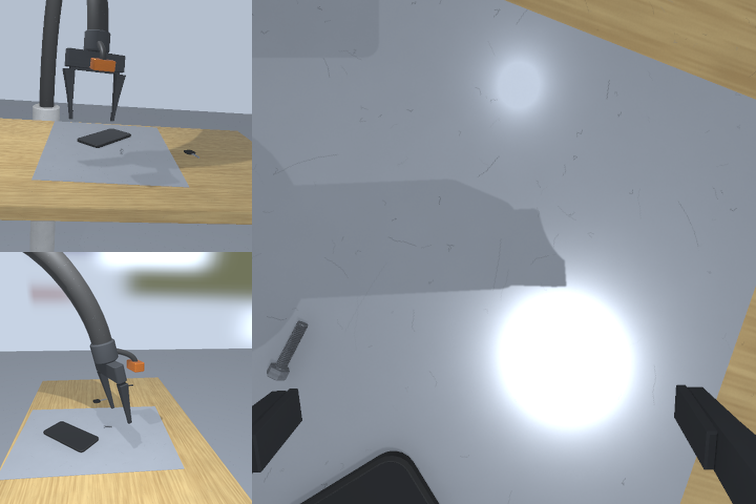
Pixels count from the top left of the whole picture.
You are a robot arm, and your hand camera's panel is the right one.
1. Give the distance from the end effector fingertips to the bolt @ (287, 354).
about 12.0 centimetres
